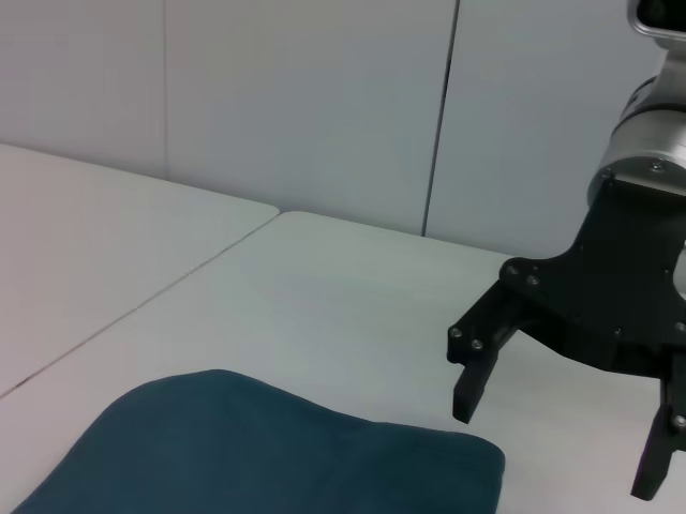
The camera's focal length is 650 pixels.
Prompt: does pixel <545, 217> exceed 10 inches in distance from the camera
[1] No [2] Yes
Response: [2]

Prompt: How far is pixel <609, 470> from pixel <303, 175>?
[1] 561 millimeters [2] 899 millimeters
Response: [1]

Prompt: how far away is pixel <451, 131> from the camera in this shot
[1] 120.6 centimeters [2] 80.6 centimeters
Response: [2]

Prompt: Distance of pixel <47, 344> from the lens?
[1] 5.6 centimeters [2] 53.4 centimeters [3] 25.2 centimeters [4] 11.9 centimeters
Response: [2]

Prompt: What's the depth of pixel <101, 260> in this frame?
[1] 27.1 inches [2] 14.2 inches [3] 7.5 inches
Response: [1]

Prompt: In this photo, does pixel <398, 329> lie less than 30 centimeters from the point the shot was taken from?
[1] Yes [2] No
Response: [2]

